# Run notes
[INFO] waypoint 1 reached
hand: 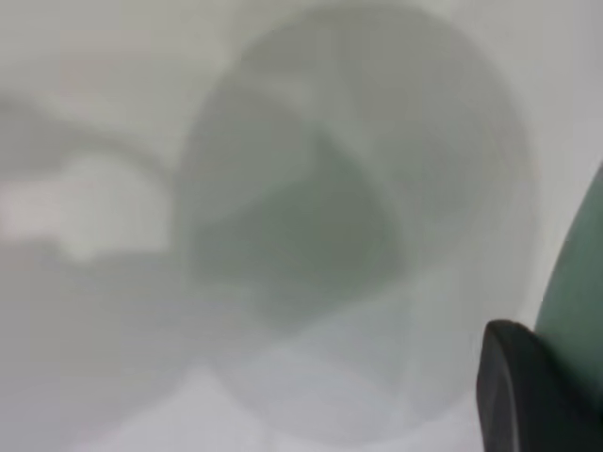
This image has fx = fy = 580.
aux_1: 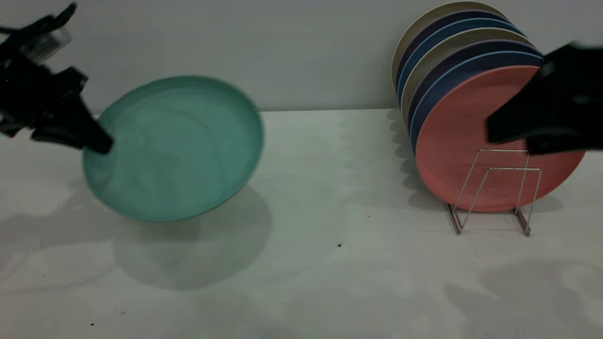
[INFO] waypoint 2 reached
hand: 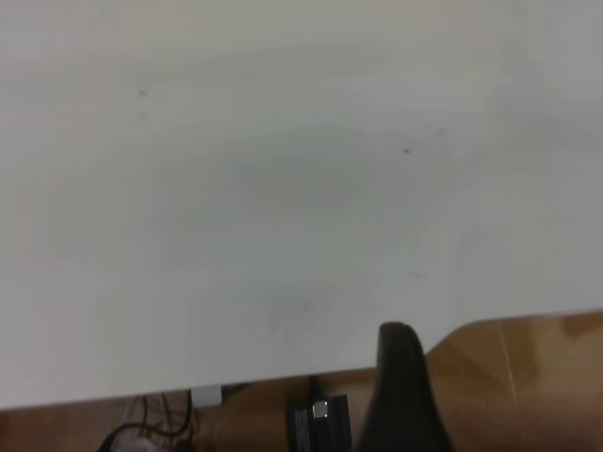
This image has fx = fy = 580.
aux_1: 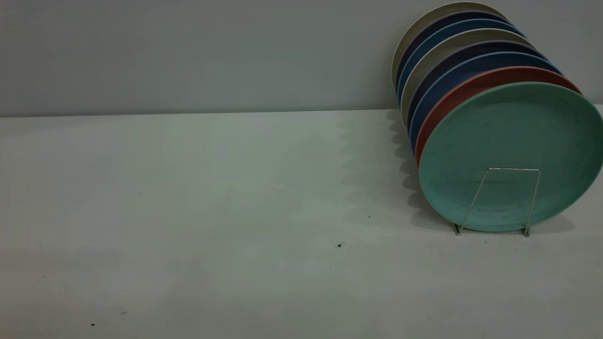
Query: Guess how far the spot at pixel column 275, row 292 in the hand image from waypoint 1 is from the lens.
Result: 23.5cm
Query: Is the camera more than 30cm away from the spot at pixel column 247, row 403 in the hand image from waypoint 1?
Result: nope
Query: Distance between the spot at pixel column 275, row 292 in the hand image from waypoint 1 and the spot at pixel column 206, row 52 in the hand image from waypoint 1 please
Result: 9.6cm
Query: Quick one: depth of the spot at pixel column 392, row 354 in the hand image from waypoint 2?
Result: 10.9cm
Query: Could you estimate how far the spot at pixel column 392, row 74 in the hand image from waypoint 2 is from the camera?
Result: 46.0cm
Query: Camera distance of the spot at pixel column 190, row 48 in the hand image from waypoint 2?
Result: 46.6cm
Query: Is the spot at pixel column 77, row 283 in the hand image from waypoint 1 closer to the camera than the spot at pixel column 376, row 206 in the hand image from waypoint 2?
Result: yep
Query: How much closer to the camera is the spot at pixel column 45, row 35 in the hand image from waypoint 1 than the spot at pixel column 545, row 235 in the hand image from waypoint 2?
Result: 24.3cm
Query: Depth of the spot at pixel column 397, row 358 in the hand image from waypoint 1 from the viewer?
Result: 27.4cm
